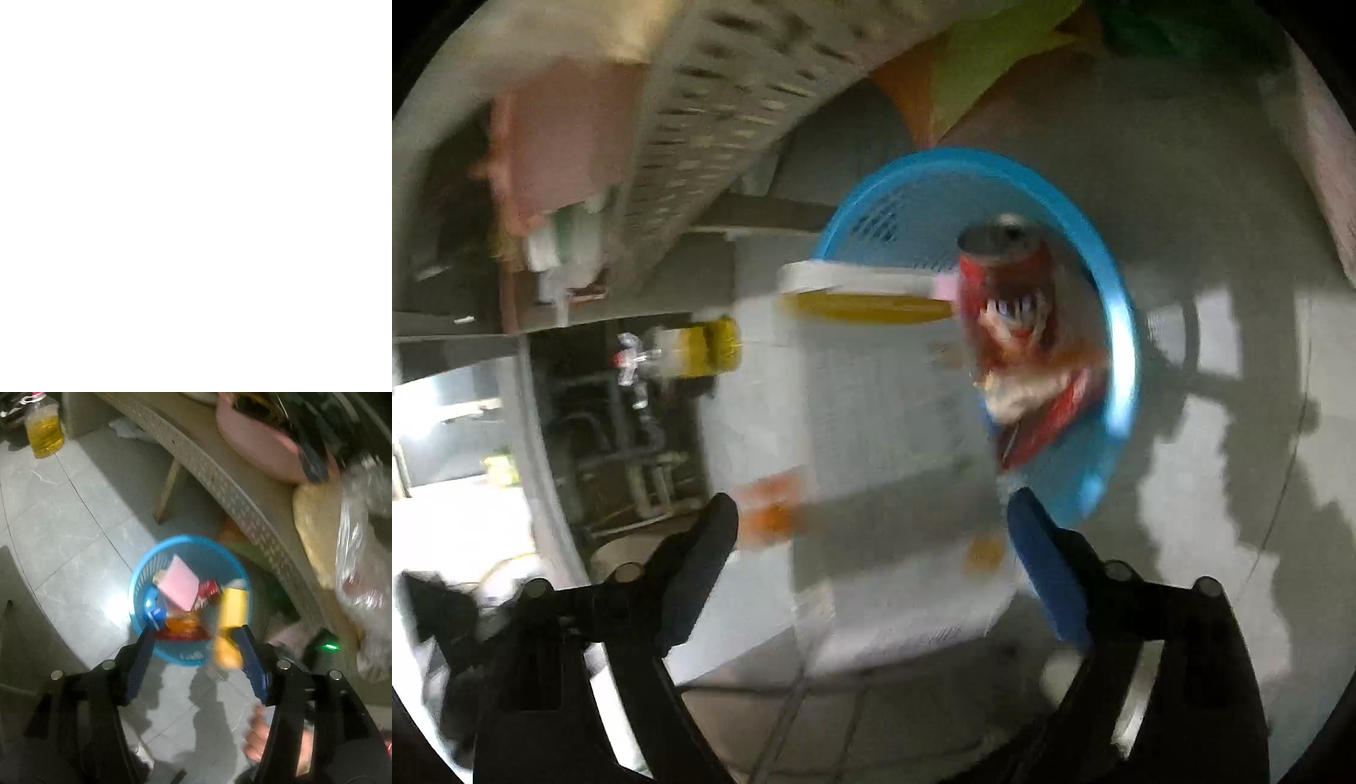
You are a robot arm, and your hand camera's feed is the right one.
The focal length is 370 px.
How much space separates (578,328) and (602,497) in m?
0.739

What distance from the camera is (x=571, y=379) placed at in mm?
1050

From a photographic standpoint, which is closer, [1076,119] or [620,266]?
[1076,119]

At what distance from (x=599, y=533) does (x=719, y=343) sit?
116.2 cm

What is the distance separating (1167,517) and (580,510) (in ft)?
5.116

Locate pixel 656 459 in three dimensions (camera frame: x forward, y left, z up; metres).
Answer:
(1.377, 0.910, -0.256)

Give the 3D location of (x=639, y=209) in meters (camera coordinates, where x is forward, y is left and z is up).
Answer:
(0.209, 0.170, 0.139)

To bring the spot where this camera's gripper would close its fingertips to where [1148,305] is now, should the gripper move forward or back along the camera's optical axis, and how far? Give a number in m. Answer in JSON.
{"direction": "forward", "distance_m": 0.115}

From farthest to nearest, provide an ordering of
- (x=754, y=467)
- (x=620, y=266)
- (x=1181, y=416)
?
1. (x=754, y=467)
2. (x=620, y=266)
3. (x=1181, y=416)

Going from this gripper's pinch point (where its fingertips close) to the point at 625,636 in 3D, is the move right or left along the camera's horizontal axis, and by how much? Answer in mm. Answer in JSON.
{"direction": "left", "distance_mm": 49}

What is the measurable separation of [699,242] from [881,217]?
83.2cm

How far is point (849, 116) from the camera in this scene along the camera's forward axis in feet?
1.485

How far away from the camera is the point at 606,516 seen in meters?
1.306

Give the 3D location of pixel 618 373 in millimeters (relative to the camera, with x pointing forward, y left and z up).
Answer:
(1191, 969, 100)

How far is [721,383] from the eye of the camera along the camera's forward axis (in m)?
1.156

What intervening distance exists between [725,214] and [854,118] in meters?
0.294

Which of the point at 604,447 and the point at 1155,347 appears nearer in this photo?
the point at 1155,347

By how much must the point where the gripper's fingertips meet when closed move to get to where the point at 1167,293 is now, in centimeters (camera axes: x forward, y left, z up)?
(9.8, -24.9, 12.4)

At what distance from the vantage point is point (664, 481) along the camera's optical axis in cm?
146.7

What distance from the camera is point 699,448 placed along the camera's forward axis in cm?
151.1

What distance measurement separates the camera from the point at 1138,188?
220 mm

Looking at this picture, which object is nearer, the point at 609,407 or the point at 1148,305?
the point at 1148,305

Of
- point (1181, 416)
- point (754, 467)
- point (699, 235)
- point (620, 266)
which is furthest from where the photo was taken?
point (754, 467)

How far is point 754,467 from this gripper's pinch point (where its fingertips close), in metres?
0.968

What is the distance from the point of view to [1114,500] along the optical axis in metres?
0.301

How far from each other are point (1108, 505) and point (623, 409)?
4.990 feet

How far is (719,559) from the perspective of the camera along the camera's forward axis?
9.4 centimetres
